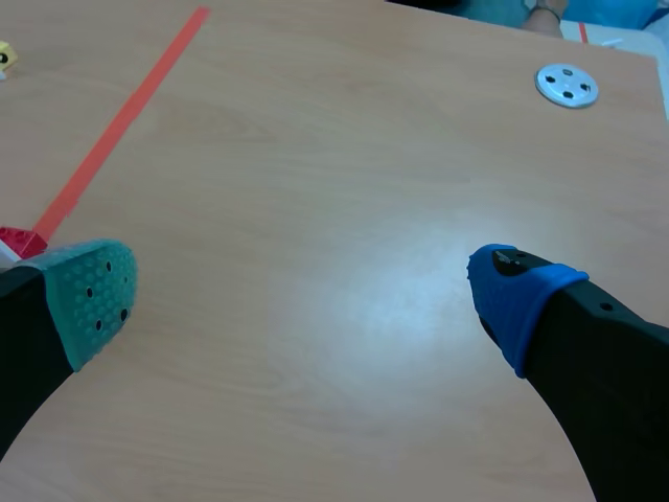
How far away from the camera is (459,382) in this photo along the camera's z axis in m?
0.33

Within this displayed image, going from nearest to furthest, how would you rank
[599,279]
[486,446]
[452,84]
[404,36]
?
[486,446], [599,279], [452,84], [404,36]

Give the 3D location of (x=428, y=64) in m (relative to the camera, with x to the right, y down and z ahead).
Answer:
(0.110, -0.233, 0.514)

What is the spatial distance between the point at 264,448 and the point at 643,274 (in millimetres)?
381

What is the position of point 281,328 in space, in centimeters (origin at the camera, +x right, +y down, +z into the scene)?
(-4.9, 6.6, 34.0)

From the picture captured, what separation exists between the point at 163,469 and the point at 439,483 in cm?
19.8

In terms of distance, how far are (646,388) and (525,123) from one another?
477 millimetres

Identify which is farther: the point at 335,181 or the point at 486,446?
the point at 335,181

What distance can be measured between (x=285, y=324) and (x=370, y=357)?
75 mm

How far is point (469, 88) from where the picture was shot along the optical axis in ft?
1.63

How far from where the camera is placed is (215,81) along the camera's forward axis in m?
0.47

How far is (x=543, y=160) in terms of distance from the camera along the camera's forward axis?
452 millimetres

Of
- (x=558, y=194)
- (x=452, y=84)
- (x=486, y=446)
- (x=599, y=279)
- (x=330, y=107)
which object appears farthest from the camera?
(x=452, y=84)

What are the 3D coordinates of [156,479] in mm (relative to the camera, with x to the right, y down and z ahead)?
(-130, 162, 283)

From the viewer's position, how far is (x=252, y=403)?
0.31 meters

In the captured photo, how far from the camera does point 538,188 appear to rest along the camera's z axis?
16.99 inches

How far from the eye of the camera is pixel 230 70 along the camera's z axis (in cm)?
48.3

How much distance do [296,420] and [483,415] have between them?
0.479 ft

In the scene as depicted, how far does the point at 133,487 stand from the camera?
0.28m

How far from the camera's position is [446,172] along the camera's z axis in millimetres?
433

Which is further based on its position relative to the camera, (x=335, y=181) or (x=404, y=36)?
(x=404, y=36)

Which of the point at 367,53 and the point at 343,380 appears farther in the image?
the point at 367,53

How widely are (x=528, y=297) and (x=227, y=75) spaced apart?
47.9cm
